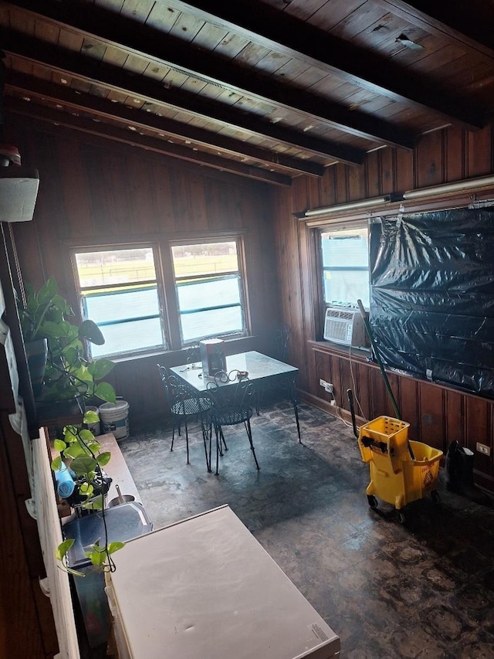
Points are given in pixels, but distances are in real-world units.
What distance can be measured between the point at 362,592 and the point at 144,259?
382 cm

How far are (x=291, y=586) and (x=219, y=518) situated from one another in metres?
0.38

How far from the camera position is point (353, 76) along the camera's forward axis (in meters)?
2.27

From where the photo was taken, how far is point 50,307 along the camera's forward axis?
1.75 m

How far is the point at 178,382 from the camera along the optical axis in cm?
414

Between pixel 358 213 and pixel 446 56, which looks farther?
pixel 358 213

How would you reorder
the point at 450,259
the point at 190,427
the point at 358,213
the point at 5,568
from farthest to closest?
the point at 190,427 > the point at 358,213 > the point at 450,259 > the point at 5,568

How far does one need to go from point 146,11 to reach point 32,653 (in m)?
2.64

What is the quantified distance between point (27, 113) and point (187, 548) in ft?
13.2

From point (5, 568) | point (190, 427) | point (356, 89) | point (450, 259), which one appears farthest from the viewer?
point (190, 427)

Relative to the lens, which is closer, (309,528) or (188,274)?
(309,528)

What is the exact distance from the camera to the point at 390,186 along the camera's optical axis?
3635 mm

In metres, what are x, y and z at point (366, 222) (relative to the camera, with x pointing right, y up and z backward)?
(1.13, 1.01, -4.05)

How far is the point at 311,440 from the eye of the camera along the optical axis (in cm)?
420

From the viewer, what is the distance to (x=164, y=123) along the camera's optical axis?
3.75 m

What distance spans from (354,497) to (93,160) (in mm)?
4060

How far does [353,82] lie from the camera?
2.34 meters

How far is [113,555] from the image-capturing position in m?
1.37

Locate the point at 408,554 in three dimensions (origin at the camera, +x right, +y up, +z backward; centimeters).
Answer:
(98, -137, -260)

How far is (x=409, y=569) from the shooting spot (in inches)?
97.7

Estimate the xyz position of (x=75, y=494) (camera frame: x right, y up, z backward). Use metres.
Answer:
(-0.91, -0.88, -2.27)

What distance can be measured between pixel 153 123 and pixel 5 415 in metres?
3.58

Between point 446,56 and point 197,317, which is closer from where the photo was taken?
point 446,56
